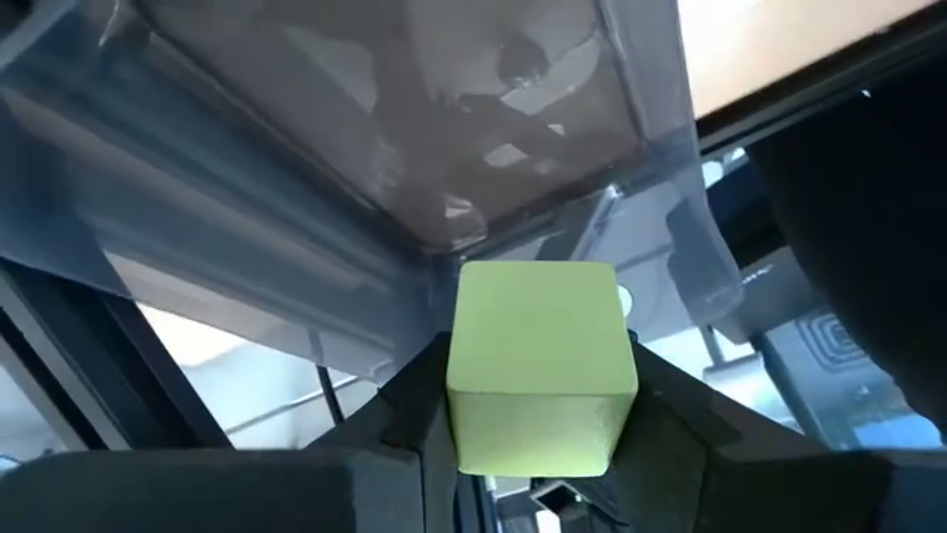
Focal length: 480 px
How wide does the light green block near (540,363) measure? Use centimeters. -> 3.0
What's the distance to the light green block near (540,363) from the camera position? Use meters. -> 0.078
